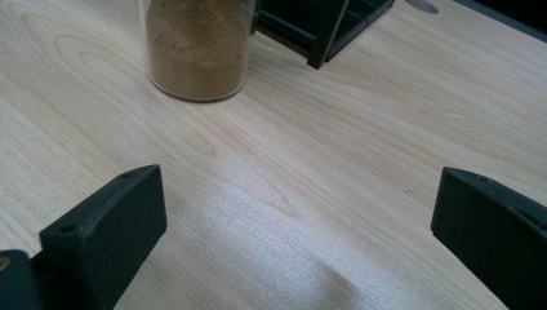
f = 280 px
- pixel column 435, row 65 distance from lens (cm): 25
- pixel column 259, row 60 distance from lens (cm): 19
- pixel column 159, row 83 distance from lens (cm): 14
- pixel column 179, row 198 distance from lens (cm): 11
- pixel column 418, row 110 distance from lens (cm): 19
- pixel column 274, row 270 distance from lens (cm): 10
